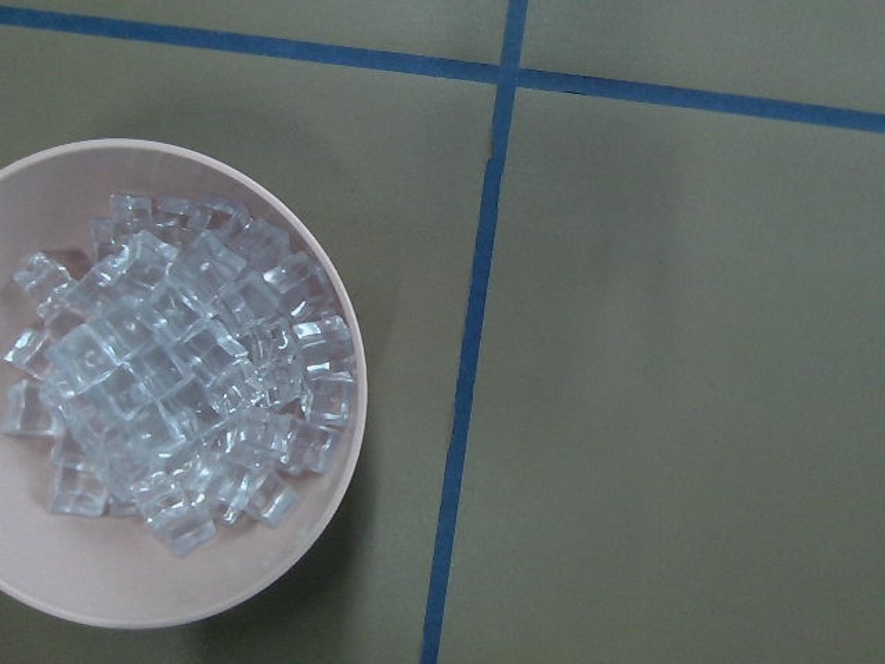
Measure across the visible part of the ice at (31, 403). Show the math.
Physical size: about 2.7 cm
Edges: (31, 381), (31, 436)
Size in the image = 436 - 381 = 55 px
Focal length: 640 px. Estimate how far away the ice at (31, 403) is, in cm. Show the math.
Distance from the camera = focal length * physical size / size in the image = 640 * 2.7 / 55 = 31.4 cm
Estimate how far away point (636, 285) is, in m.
0.35
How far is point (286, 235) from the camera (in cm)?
29.2
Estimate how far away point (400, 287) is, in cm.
35.4
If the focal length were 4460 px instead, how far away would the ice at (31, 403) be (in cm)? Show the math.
Distance from the camera = focal length * physical size / size in the image = 4460 * 2.7 / 55 = 218.9 cm
